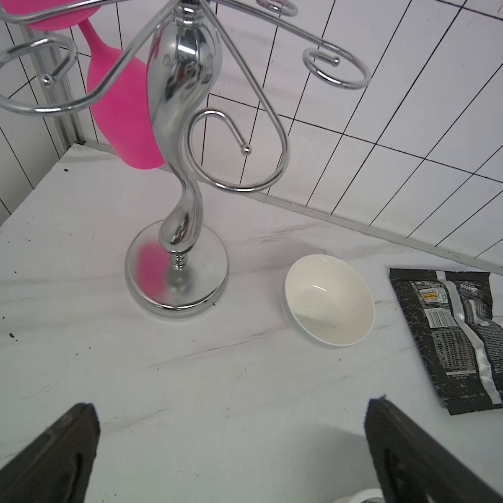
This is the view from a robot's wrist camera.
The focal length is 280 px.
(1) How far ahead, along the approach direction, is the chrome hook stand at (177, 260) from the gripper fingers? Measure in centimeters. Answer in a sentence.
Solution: Counting only the direction the gripper points, the chrome hook stand at (177, 260) is ahead of the jaw tips by 27.5 centimeters.
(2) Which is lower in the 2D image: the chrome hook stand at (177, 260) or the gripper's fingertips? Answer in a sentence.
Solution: In the 2D image, the gripper's fingertips appear lower than the chrome hook stand at (177, 260).
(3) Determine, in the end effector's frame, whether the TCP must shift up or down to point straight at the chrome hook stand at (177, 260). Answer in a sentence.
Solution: In the gripper frame, pointing straight at the chrome hook stand at (177, 260) requires the gripper to move down.
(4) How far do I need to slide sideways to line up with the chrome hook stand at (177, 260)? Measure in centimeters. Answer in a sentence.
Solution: For the fingers to line up with the chrome hook stand at (177, 260), the hand should shift 6.3 centimeters left.
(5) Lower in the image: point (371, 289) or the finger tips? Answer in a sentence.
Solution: The finger tips are lower in the image.
